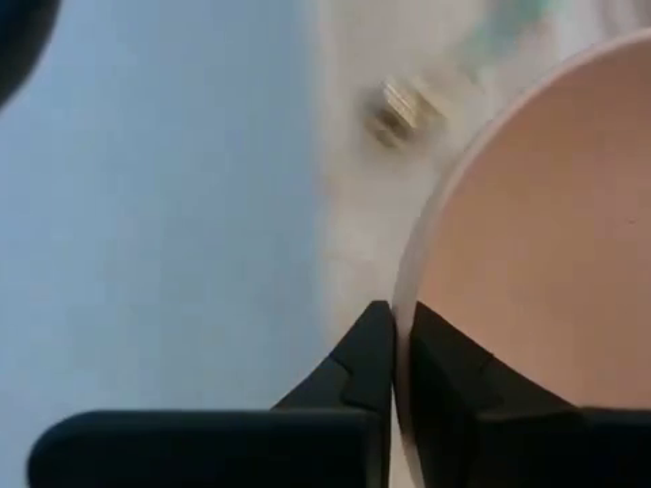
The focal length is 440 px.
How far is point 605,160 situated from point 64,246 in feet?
0.87

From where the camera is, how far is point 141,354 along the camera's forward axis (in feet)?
0.78

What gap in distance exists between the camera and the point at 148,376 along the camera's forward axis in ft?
0.77

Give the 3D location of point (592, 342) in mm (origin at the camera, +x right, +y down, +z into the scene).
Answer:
(78, 29, 122)

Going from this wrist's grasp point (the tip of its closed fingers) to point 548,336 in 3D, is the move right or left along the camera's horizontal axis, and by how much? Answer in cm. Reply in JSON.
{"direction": "right", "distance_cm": 4.5}

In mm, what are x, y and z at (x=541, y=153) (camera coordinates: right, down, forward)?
(55, -23, 107)

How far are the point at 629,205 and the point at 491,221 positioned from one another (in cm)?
4.3

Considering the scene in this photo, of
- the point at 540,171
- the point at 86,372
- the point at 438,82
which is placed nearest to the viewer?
the point at 540,171

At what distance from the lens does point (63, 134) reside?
0.28 meters

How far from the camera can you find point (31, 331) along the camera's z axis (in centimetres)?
24.6

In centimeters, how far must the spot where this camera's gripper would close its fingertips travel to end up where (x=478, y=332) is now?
2.3

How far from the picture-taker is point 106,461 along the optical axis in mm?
37

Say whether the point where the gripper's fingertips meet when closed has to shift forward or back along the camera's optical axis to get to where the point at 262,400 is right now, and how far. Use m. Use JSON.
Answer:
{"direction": "forward", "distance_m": 0.118}

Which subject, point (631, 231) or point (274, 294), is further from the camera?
point (274, 294)

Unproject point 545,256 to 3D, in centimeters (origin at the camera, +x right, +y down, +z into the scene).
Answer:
(6.2, 0.4, 11.8)

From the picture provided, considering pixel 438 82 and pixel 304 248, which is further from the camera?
pixel 438 82

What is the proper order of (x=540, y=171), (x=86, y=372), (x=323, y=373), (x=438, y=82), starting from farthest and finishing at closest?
(x=438, y=82) → (x=86, y=372) → (x=540, y=171) → (x=323, y=373)

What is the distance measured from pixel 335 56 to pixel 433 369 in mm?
249

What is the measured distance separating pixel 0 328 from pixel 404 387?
0.25 m

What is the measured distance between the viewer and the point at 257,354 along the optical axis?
23.3cm

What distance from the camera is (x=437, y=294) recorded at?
0.356 feet

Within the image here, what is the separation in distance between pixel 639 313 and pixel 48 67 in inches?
13.53

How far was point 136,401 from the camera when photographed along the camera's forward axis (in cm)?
23.1

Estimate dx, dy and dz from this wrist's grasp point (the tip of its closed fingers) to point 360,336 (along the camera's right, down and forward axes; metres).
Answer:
(-0.012, -0.002, -0.025)

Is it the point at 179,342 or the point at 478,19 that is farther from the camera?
the point at 478,19

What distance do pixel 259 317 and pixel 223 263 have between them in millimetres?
37

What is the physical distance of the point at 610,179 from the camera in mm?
114
